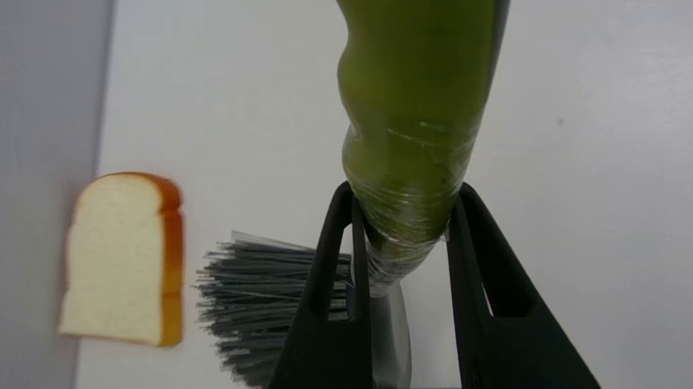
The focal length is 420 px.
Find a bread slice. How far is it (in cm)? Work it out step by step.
Pixel: (122, 295)
Edges: (119, 340), (133, 173)
Size in pixels = sqrt((133 - 119)**2 + (340 - 173)**2) = 168 px
Actual size ~ 14.2 cm
Distance = focal length * actual size / size in pixels = 420 * 14.2 / 168 = 35.5 cm
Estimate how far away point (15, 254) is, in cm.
34.6
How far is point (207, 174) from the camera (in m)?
0.353
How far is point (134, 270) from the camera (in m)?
0.344
